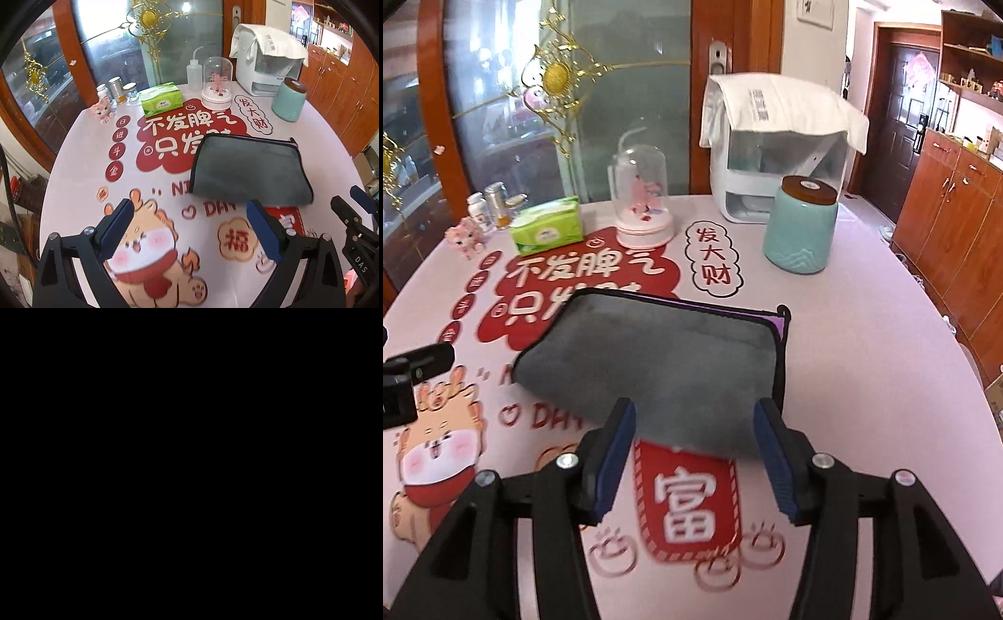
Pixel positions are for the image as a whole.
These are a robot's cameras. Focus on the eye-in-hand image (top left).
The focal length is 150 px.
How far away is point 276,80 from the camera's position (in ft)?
1.367

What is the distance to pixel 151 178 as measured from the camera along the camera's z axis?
328mm

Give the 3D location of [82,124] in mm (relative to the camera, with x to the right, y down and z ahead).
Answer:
(-448, -154, 488)

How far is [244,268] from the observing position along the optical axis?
203 mm

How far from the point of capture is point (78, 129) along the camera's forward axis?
1.559 feet

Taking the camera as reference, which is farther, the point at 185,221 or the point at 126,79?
the point at 126,79

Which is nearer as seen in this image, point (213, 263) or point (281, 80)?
point (213, 263)

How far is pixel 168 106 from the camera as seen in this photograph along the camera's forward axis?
450 millimetres

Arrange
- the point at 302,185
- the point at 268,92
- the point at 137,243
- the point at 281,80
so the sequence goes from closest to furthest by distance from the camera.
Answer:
the point at 137,243
the point at 302,185
the point at 281,80
the point at 268,92

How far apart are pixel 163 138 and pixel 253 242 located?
339 mm

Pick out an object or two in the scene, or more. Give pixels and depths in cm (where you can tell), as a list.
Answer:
- green tissue pack (162, 99): 42.6 cm
- teal jar (287, 99): 36.1 cm
- round table (78, 151): 39.9 cm
- towel (249, 170): 31.3 cm
- glass dome (217, 83)
- white appliance (265, 59): 37.9 cm

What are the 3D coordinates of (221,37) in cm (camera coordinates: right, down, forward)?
(14.4, -53.0, 44.8)

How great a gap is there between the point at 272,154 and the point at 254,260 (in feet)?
0.848

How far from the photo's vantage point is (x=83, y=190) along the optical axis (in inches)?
12.41

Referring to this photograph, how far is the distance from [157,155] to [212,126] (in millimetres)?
181

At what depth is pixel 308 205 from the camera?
0.825 feet

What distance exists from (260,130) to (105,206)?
18.55 inches

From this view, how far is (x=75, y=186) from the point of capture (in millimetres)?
324
